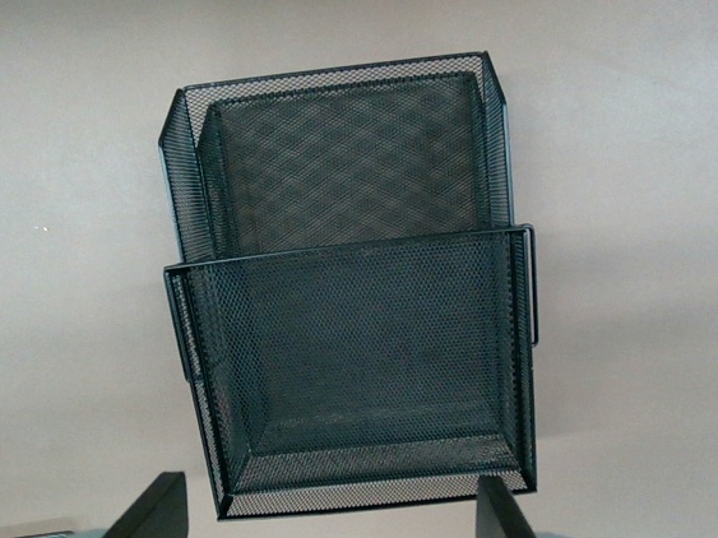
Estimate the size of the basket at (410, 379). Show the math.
Real span ≈ 38.1 cm
Opposite edges: (328, 70), (377, 506)
Apparent span = √((377 − 328)² + (506 − 70)²) = 439 px
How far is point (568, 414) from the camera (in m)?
0.516
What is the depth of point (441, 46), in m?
0.443
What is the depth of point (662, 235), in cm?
47.4
